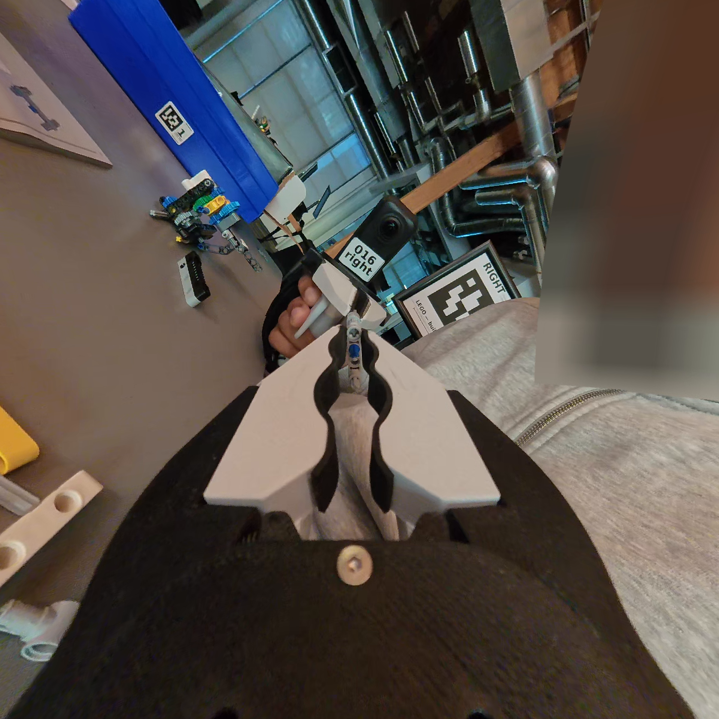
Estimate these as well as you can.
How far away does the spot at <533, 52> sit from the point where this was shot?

Its depth is about 203.5 centimeters.

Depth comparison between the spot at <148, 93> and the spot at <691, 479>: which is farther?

The spot at <148, 93> lies farther out.

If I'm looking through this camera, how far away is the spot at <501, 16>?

It's about 194.3 centimeters away.

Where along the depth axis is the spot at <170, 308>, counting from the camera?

The depth is 19.8 centimeters.

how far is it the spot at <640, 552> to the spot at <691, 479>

Close to 5.5 centimeters.

